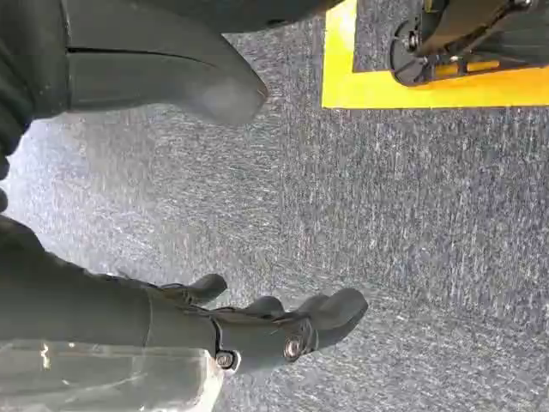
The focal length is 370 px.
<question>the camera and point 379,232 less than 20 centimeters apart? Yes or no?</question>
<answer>No.</answer>
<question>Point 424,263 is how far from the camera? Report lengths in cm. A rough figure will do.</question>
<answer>49 centimeters.</answer>
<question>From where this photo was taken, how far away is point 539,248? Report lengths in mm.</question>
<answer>408 millimeters.</answer>
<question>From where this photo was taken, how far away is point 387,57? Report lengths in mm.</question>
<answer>481 millimeters.</answer>
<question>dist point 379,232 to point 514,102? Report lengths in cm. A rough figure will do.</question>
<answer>22 centimeters.</answer>
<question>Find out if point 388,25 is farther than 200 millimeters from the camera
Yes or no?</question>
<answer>Yes.</answer>
